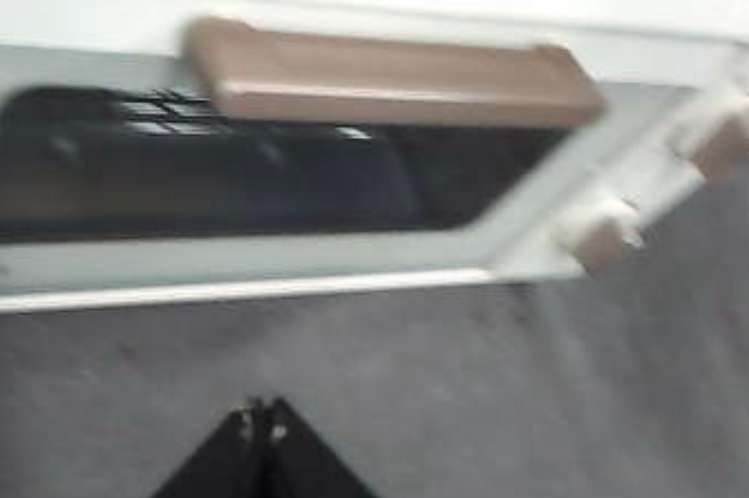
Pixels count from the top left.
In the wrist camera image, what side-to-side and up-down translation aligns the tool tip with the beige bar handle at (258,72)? In the plane at right angles to the fingers, the tool must move to align with the beige bar handle at (258,72) by 0.2 centimetres left and 1.8 centimetres up.
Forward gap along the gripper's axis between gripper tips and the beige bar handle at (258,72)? Measured along the approach axis, the fingertips are short of the beige bar handle at (258,72) by 15.0 centimetres.
